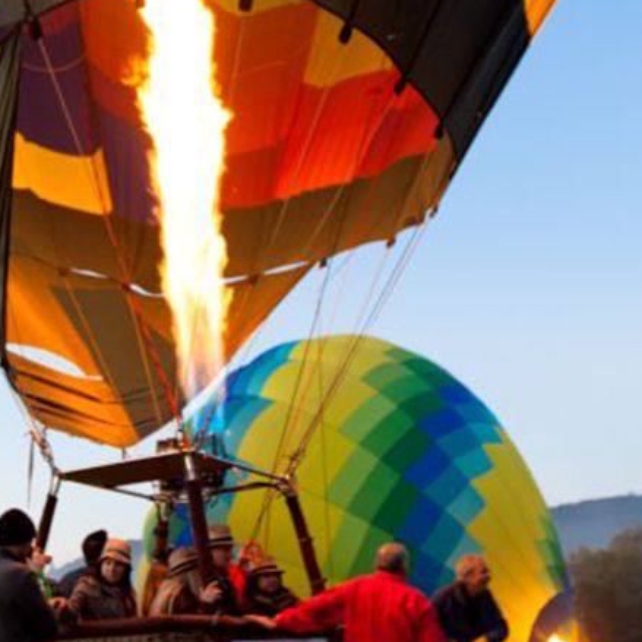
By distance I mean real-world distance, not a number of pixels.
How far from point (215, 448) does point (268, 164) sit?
7.51 feet

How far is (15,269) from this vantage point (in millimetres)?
7995

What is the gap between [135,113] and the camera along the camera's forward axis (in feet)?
24.8

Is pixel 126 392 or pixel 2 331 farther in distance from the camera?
pixel 126 392

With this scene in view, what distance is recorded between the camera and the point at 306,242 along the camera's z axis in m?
8.77

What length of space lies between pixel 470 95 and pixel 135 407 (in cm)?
367

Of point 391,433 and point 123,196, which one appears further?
point 391,433

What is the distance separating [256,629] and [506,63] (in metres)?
4.03

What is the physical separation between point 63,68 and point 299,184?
2.02 metres

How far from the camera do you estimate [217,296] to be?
8.60 meters

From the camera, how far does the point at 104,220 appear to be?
8294 millimetres

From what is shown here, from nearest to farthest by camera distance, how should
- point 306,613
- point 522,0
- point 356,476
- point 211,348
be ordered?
point 306,613
point 522,0
point 211,348
point 356,476

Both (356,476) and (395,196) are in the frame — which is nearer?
(395,196)

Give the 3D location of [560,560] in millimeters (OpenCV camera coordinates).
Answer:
(3780, 3793, 19353)

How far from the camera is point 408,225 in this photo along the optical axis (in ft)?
28.3

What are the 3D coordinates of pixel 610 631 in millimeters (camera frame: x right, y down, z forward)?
(9040, 9717, 38657)

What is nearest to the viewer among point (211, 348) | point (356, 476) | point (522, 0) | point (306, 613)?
point (306, 613)

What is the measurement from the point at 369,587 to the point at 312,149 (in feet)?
13.0

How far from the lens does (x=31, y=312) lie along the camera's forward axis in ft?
27.7

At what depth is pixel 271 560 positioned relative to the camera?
6.35m

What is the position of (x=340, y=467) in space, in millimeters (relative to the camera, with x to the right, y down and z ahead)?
(249, 2106, 17158)

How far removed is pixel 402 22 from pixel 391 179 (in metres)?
1.96

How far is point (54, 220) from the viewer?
8.16 metres
